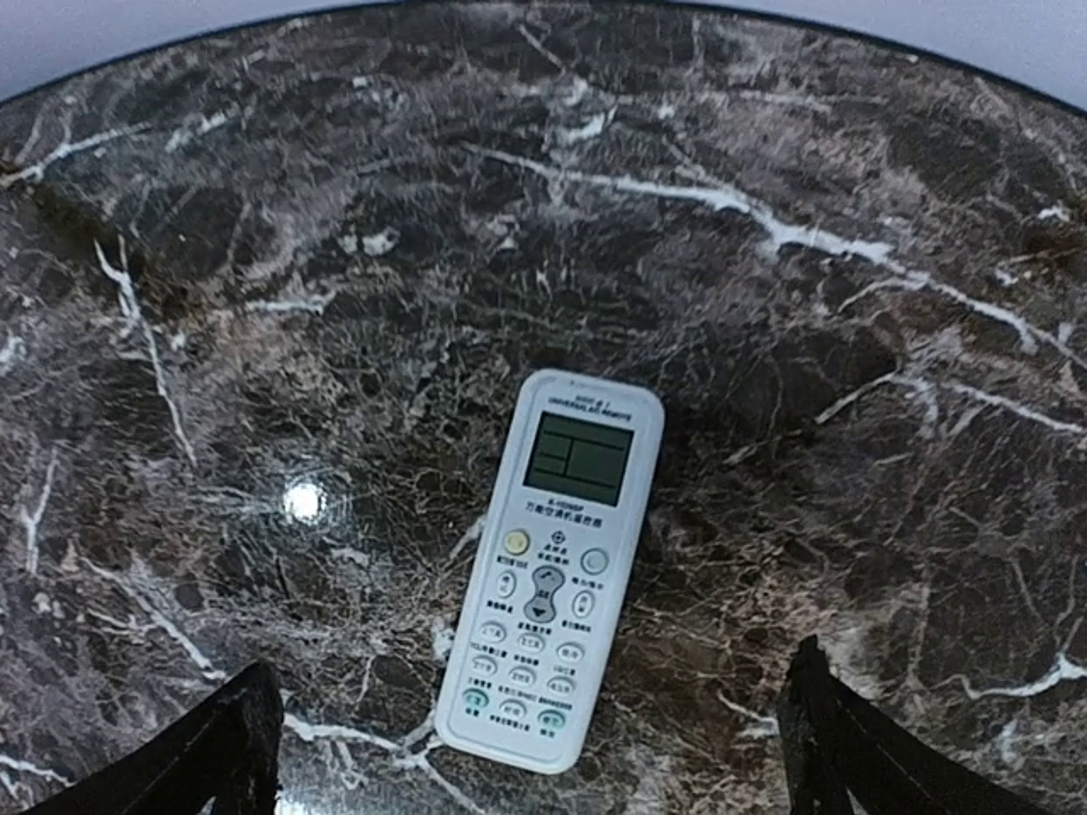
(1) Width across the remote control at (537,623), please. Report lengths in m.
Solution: About 0.048 m
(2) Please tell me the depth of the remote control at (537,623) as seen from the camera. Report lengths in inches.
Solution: About 6.9 in
